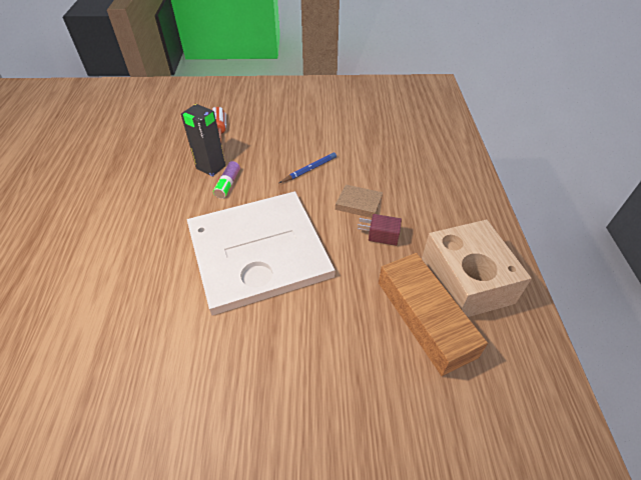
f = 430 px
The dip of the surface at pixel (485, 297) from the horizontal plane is 90 deg.
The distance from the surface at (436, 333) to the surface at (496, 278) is 10 cm.
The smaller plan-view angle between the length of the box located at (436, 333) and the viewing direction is 25 deg.
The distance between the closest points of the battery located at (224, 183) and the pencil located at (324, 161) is 7 cm.
